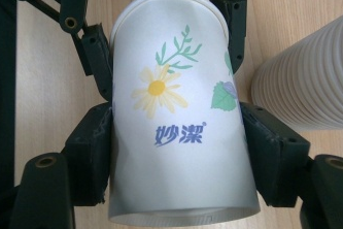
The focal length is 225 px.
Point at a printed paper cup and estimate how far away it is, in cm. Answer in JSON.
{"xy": [179, 125], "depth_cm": 6.8}
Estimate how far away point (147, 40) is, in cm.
7.9
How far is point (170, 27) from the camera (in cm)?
8.0
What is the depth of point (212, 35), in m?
0.084
